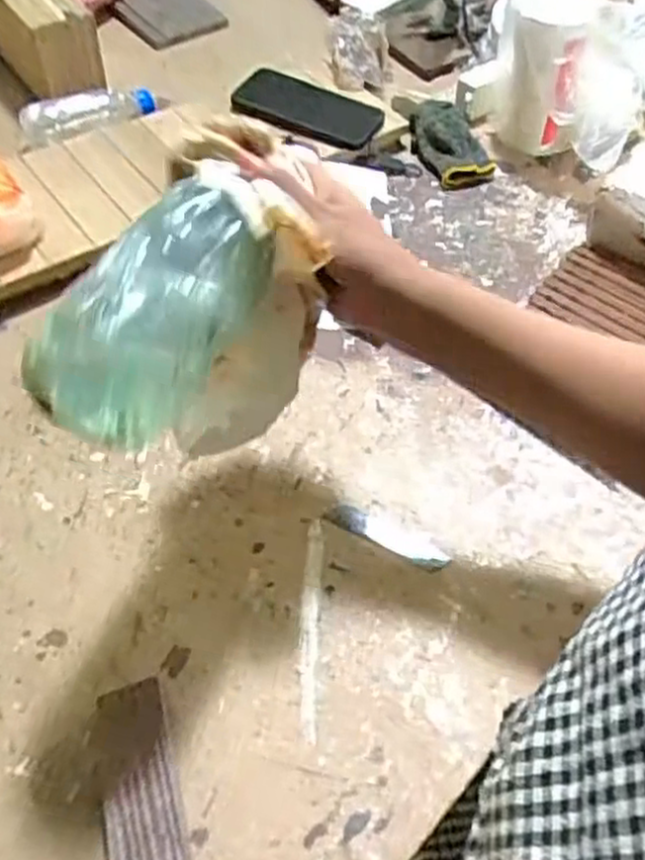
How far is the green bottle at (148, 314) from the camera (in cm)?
40.6
